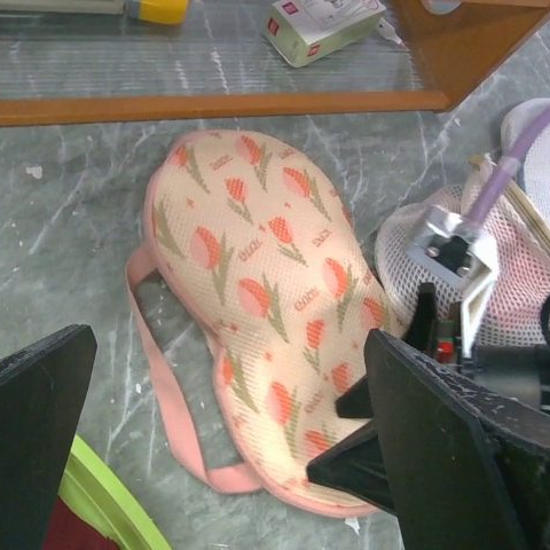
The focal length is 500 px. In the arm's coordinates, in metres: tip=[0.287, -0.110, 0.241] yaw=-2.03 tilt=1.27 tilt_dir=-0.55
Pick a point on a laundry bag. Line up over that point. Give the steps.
Laundry bag: at (269, 288)
Where the gripper would land: (151, 413)
Gap right in the image ~ 0.070 m
Gap up in the image ~ 0.084 m
Image right, in the arm's axes = (cos(yaw), sin(yaw)) = (cos(-2.03), sin(-2.03)) = (-0.443, -0.896)
Image up, in the arm's axes = (-sin(yaw), cos(yaw)) = (0.896, -0.443)
Move = gap right * image right + gap up * image up = 0.070 * (-0.443, -0.896) + 0.084 * (0.896, -0.443) = (0.044, -0.100) m
Target = tip + move = (0.287, -0.110) + (0.044, -0.100) = (0.331, -0.210) m
Length of the move = sqrt(0.044**2 + (-0.100)**2) = 0.109 m
Lined up already (within 0.02 m)? 0.109 >= 0.02, so no
